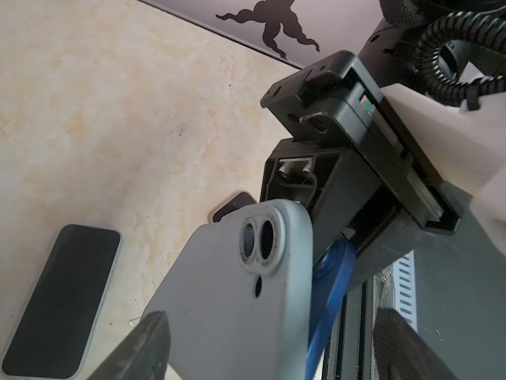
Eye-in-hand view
If the gripper shifted slightly right, as seen from its camera, would its distance to the bare phone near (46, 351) become smaller or larger?
[A] larger [B] smaller
A

Taking min over x of the image's centre point and the bare phone, which would be picked, the object or the centre?
[A] the object [B] the centre
A

